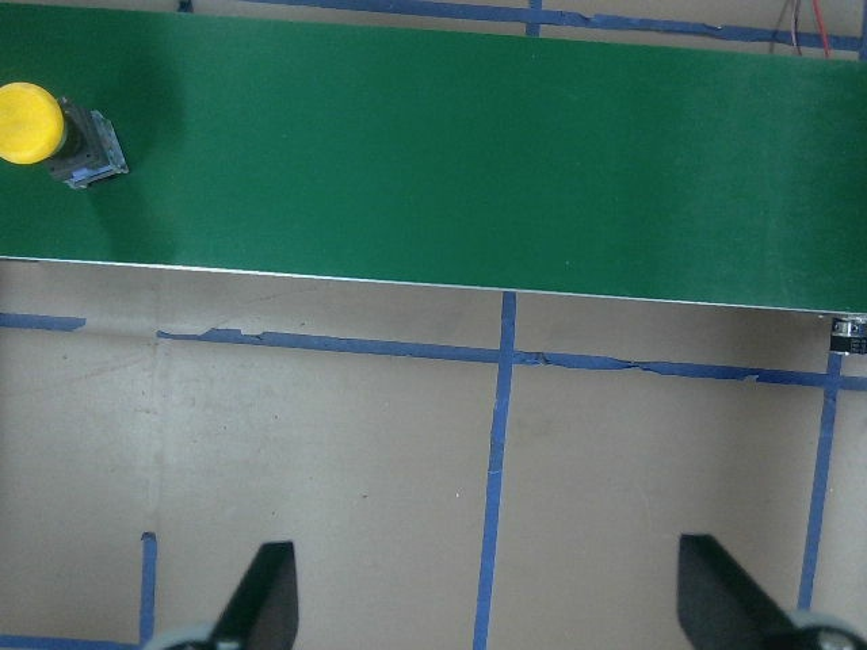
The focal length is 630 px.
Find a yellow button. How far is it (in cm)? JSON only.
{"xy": [31, 115], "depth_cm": 30.8}
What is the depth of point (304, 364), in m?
0.452
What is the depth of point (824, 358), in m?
0.453
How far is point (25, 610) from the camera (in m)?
0.465
